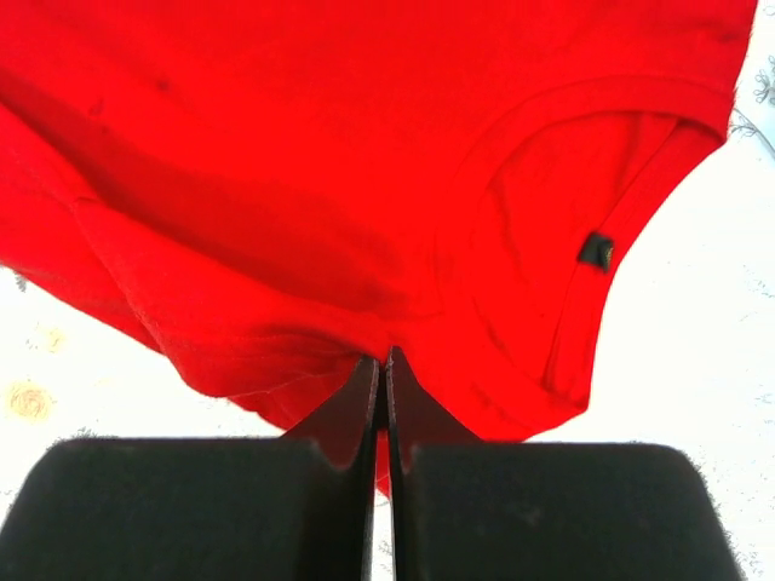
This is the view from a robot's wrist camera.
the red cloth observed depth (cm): 22.0
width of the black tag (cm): 1.4
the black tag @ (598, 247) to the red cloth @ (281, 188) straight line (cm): 15.3
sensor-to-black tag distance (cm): 22.8
